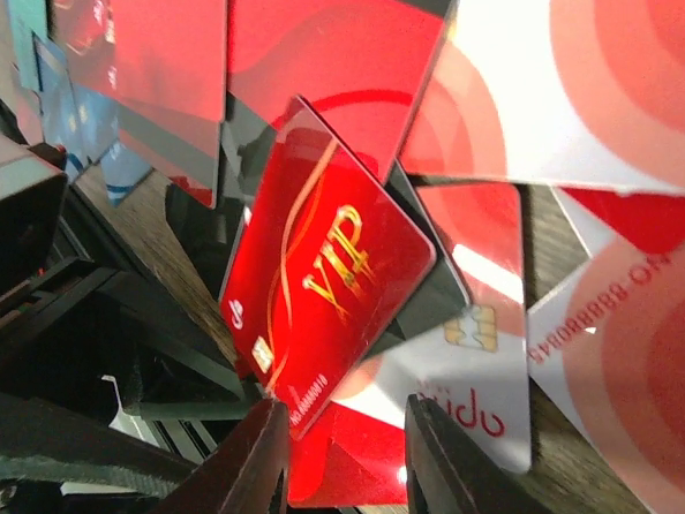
Q1. Check the photo: how much farther is the surface at column 46, row 243 than the surface at column 378, row 143 in centimeters? Return JSON.
A1. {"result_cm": 5.5}

Q2. Depth to the surface at column 0, row 446, please. Answer in centimeters. Return JSON.
A2. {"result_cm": 11.6}

Q3. Camera-wise, the surface at column 159, row 451 or the surface at column 438, row 97, which is closer? Return JSON.
A3. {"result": "surface at column 438, row 97"}

Q4. Please estimate how far the surface at column 378, row 143 lies from the surface at column 46, row 243. Answer in centimeters. Return JSON.
A4. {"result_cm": 12.0}

Q5. Is distance camera to the surface at column 478, row 15 smaller than 4.4 cm? Return JSON.
A5. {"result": false}

Q6. Next, the distance between the surface at column 159, row 451 and the surface at column 438, row 97. Answer in centimeters. Return JSON.
A6. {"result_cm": 12.5}

Q7. Estimate how far from the lens the surface at column 306, row 400 is. Answer in centimeters. Return JSON.
A7. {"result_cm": 12.8}

